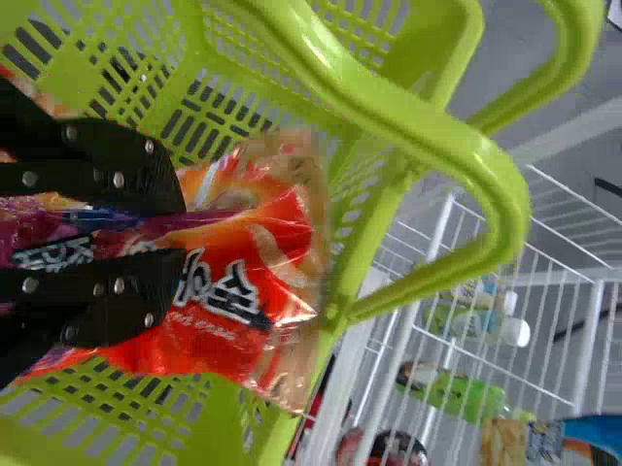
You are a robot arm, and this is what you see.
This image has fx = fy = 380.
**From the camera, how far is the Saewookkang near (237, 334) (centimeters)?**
18.7 cm

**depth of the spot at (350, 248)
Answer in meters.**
0.213 m

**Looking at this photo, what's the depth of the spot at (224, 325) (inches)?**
7.4 in

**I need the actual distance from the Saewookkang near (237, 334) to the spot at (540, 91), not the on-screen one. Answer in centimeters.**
15.7 cm

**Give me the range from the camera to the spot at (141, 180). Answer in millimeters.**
139 mm

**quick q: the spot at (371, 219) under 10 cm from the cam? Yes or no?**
no

